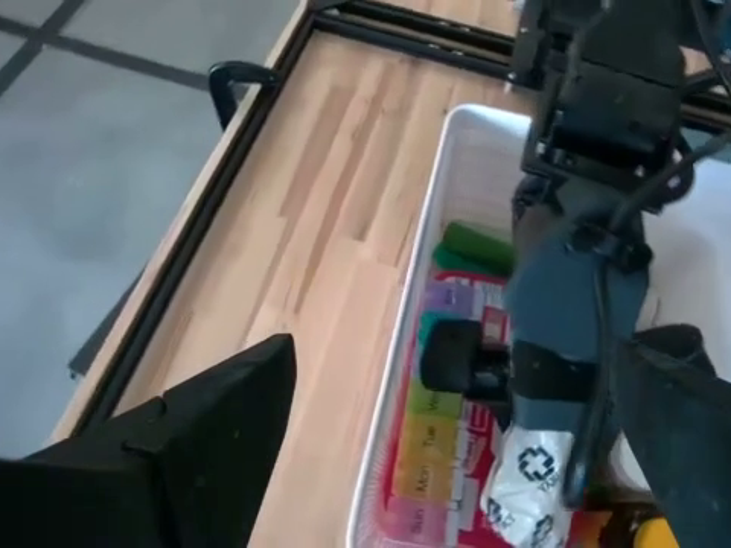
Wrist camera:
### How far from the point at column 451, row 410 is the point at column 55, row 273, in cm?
148.0 cm

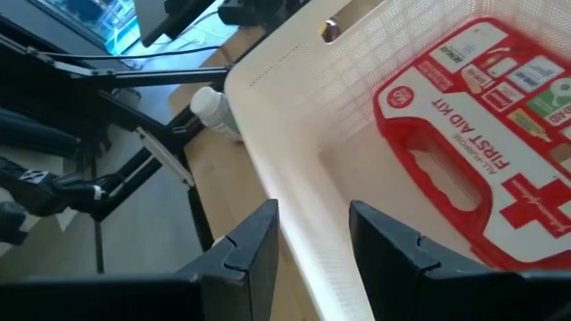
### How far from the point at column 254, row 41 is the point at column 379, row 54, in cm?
38.6 cm

